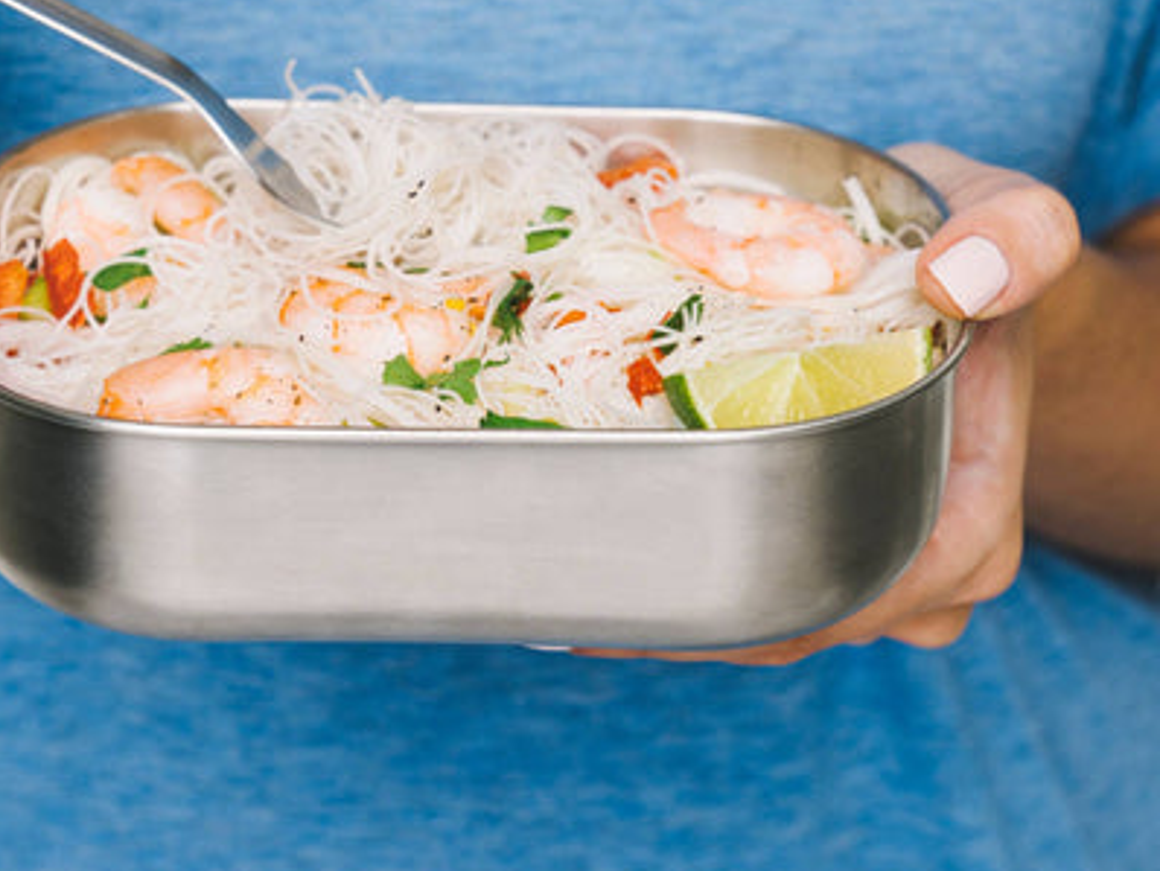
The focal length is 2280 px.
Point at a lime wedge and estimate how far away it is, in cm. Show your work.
Location: (800, 383)
Opposite edges: (671, 406), (931, 356)
Size in the image = √((931 − 671)² + (406 − 356)²) = 265 px
True size ≈ 4.5 cm
Depth = focal length × true size / size in the image = 2280 × 4.5 / 265 = 38.7 cm
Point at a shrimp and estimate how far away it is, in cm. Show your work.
Location: (211, 388)
Opposite edges: (103, 388), (313, 394)
Size in the image = √((313 − 103)² + (394 − 388)²) = 210 px
True size ≈ 3.6 cm
Depth = focal length × true size / size in the image = 2280 × 3.6 / 210 = 39.1 cm
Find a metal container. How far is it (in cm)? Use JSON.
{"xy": [453, 487], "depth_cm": 35.7}
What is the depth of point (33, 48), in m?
0.525
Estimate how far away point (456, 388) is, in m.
0.404
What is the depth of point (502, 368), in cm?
41.6
